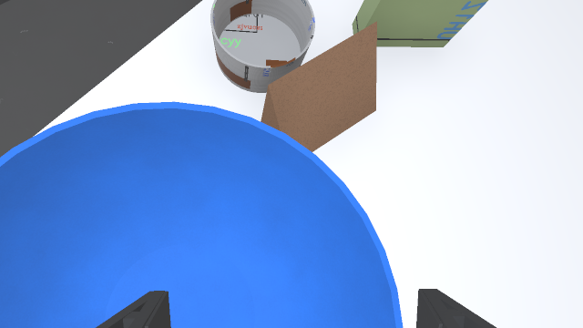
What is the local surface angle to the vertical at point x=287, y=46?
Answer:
90 degrees.
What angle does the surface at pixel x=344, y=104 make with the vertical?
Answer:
29 degrees.
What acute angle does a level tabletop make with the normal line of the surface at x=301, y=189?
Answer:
22 degrees.
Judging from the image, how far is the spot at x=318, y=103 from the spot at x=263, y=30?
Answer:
2.9 inches.
